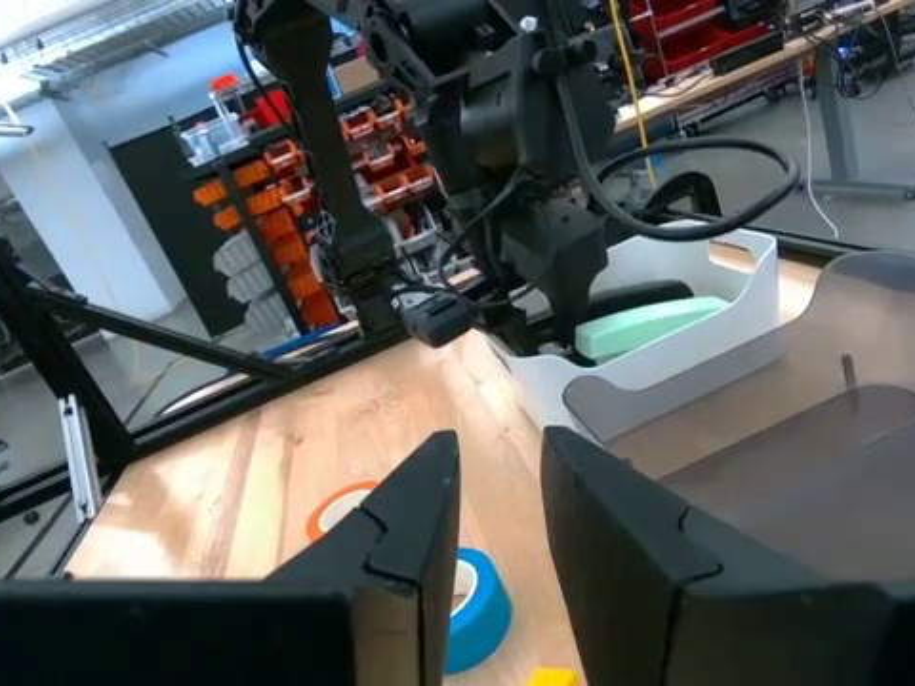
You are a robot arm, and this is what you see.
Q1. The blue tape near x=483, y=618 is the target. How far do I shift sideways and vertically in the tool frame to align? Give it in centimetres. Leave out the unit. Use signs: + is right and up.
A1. [1.1, -17.2]

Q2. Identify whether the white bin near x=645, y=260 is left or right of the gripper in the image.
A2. right

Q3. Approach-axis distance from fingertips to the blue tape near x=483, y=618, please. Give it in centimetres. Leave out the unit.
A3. 13.7

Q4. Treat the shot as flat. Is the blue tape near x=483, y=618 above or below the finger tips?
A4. below

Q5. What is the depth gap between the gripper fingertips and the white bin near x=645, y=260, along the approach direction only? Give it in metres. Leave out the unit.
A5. 0.412

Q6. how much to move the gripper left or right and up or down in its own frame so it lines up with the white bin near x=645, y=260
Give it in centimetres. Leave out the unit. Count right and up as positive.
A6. [16.1, -5.7]

